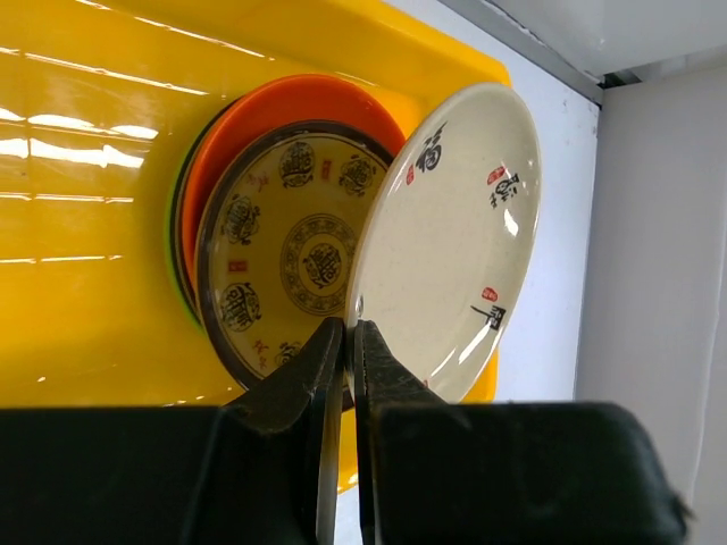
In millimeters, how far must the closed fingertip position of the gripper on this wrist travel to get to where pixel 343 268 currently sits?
77

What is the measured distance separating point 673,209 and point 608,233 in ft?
0.281

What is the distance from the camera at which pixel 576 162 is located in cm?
54.6

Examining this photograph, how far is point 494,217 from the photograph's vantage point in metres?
0.218

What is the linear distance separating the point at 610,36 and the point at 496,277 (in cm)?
39.3

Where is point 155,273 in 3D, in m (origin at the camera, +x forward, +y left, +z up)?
(0.205, 0.098, 0.003)

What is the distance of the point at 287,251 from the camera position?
0.207 m

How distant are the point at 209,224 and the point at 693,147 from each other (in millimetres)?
648

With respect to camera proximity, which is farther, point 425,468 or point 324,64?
point 324,64

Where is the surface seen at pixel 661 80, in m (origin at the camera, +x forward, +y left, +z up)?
(0.592, -0.397, 0.268)

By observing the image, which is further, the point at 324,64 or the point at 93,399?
the point at 324,64

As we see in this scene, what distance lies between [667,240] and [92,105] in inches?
26.41

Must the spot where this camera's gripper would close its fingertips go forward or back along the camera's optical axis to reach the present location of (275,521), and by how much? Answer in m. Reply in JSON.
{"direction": "back", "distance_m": 0.092}

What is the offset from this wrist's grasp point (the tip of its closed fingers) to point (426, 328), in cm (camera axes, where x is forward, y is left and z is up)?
(5.2, -3.3, -0.6)

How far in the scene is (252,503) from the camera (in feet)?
0.160

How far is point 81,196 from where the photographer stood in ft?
0.592

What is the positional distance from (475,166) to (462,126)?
0.026m

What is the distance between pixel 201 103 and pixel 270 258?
0.083 meters

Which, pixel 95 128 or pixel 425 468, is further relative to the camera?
pixel 95 128

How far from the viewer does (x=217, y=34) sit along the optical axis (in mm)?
205

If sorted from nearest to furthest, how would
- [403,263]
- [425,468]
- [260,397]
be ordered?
[425,468] → [260,397] → [403,263]

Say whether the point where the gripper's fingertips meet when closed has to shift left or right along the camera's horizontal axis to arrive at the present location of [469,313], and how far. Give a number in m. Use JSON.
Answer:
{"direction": "right", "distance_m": 0.058}

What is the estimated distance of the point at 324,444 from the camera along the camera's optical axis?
0.083m

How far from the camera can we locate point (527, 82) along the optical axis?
438 millimetres

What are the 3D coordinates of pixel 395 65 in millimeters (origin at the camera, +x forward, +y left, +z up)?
(250, -16, 121)

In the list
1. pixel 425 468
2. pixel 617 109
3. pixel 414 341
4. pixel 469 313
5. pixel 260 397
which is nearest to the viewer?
pixel 425 468

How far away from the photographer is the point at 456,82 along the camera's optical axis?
10.95 inches
